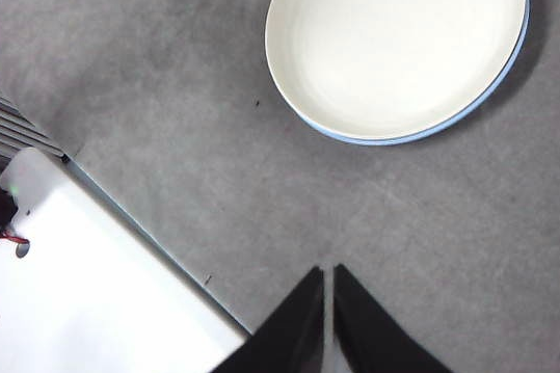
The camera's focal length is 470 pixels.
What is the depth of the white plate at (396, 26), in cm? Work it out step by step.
True span ≈ 20.5 cm
Opposite edges: (265, 33), (525, 33)
Apparent span = 525 - 265 = 260 px
Distance from the camera = focal length · true span / apparent span = 470 · 20.5 / 260 = 37.1 cm
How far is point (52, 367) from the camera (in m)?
0.41
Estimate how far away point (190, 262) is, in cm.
39.5
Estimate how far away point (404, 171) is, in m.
0.35
